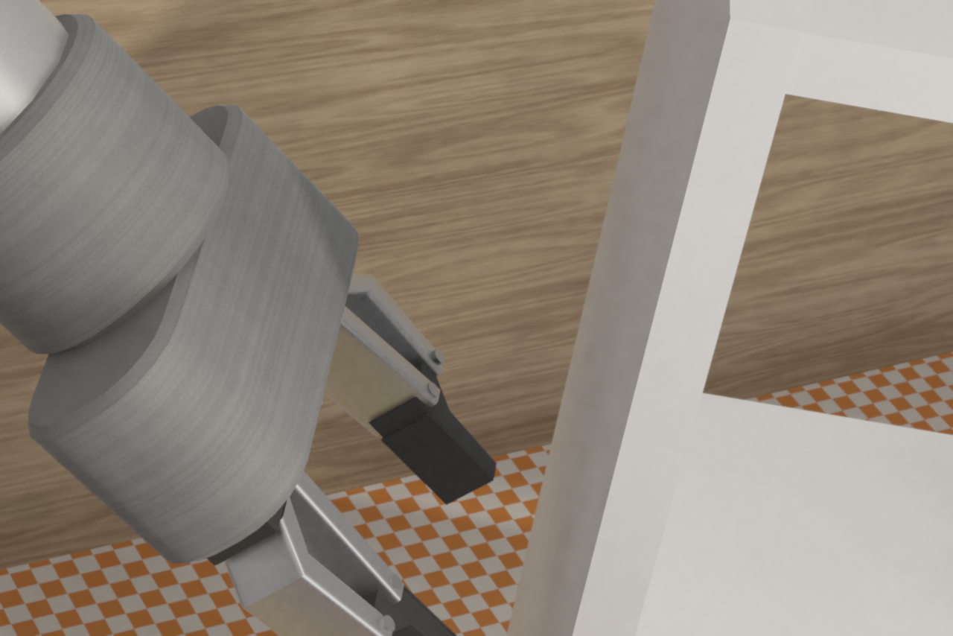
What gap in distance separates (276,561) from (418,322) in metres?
0.439

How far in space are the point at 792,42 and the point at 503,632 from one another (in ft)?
1.719

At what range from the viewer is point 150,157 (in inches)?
24.77

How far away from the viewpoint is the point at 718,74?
539 millimetres

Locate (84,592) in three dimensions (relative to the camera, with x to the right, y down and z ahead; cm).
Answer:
(-15.3, 10.7, 100.3)

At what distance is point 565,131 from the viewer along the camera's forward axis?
41.41 inches

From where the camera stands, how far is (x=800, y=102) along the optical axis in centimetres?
110.9

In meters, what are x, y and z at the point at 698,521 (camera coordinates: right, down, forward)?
(0.064, 0.058, 0.738)

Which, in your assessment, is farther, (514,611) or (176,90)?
(176,90)

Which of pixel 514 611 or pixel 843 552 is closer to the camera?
pixel 843 552

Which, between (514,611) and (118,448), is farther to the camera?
(514,611)

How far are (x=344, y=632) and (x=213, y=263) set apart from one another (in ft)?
0.328

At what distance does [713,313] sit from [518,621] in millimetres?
259

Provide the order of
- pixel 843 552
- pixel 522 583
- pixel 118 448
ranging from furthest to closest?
pixel 522 583, pixel 843 552, pixel 118 448

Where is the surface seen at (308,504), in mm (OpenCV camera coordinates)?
(-43, 48, 659)

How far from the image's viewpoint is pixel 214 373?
0.625 meters

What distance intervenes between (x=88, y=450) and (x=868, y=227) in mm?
631

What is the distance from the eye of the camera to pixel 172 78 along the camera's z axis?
0.938 metres

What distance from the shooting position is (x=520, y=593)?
32.43 inches

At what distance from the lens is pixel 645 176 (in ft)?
2.133

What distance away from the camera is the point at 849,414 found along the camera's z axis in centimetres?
116.9

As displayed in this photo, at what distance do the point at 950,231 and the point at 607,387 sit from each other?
593mm

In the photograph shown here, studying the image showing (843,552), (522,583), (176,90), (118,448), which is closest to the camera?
(118,448)
